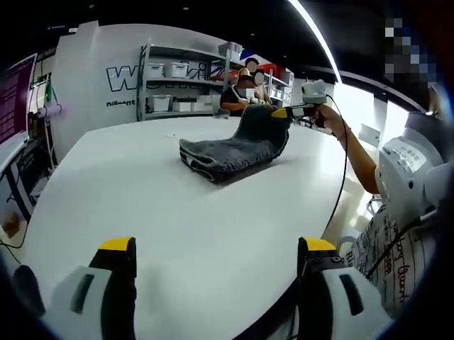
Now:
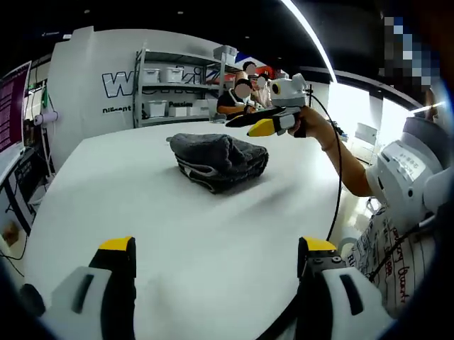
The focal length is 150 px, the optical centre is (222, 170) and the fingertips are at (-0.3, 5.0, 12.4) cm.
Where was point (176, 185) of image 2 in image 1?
[179, 177]
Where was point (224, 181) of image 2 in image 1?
[226, 173]
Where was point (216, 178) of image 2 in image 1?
[217, 169]
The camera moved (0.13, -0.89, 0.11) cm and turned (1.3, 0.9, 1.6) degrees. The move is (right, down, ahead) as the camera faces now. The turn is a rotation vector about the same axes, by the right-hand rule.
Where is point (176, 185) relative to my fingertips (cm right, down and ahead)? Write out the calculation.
Match in image 1: (179, 177)
Lens distortion: small
Corrected for the turn = (179, 177) rotated by (-1.3, -0.9, -1.6) degrees = (177, 182)
Disparity in y = 182 - 185 = -3 px, too small to triangulate
Estimated depth ~ 29.8 cm
Right of the camera ~ -9.5 cm
Down from the camera ~ 3.1 cm
From the fingertips = (right, down, depth) - fingertips = (-9.5, 3.1, 29.8) - (-0.3, 5.0, 12.4) = (-9.2, -1.9, 17.4) cm
Between the fingers? no
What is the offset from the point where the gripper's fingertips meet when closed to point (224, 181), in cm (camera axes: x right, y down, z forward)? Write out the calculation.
Match in image 1: (226, 173)
Lens distortion: small
Corrected for the turn = (226, 173) rotated by (-1.3, -0.9, -1.6) degrees = (224, 176)
Disparity in y = 176 - 181 = -5 px, too small to triangulate
Estimated depth ~ 28.4 cm
Right of the camera = (x - centre x) * depth / focal length = (224 - 222) * 28.4 / 150 = 0.4 cm
Down from the camera = (y - centre y) * depth / focal length = (181 - 170) * 28.4 / 150 = 2.1 cm
From the fingertips = (right, down, depth) - fingertips = (0.4, 2.1, 28.4) - (-0.3, 5.0, 12.4) = (0.7, -2.9, 16.0) cm
Between the fingers? no
